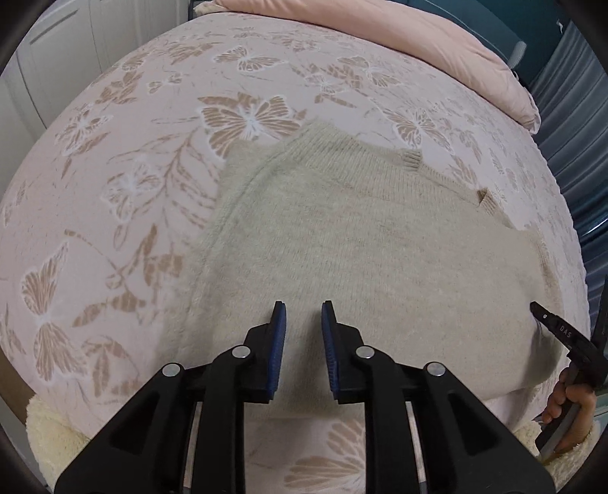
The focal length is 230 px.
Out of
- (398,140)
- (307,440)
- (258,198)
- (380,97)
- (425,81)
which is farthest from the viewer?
(425,81)

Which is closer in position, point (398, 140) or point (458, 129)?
point (398, 140)

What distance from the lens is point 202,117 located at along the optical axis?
22.5cm

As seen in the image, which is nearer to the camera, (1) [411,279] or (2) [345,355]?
(2) [345,355]

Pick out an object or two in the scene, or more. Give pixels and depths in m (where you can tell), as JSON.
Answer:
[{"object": "cream sweater", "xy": [361, 243], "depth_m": 0.189}, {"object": "bed", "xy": [113, 160], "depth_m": 0.177}, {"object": "pink quilt", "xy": [436, 49]}]

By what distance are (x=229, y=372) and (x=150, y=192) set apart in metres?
0.182

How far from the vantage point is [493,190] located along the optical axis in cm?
31.6

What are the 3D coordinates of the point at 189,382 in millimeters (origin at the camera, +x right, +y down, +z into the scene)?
(-40, 48, 66)

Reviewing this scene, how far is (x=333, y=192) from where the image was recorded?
0.202 meters

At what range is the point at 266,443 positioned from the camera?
121mm

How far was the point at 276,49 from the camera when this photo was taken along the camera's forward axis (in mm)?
346

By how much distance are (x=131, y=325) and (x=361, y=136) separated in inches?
12.42

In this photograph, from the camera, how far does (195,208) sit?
0.592 ft

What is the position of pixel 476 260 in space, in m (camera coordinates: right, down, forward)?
(0.201, 0.015, 0.217)

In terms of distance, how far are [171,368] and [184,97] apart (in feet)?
1.037

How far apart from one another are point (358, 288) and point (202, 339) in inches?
4.67

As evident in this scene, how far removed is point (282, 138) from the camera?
23.7cm

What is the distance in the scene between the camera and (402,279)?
0.185 m
